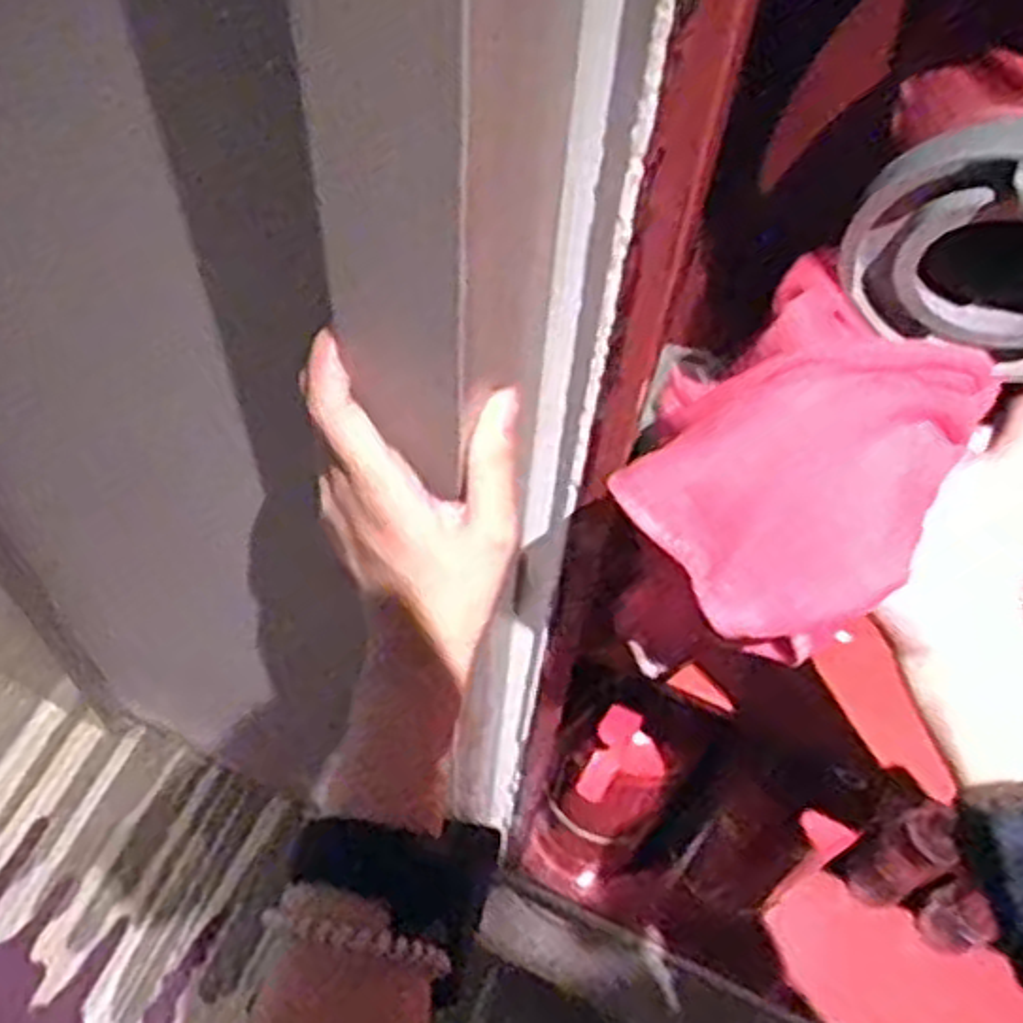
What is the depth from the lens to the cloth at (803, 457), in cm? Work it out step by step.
Edges: (955, 345), (756, 653)
Actual size across the view ~ 13.9 cm
Size in pixels = sqrt((955 - 756)**2 + (653 - 345)**2) = 367 px
Focal length ~ 1100 px
Depth = focal length * actual size / size in pixels = 1100 * 13.9 / 367 = 41.7 cm
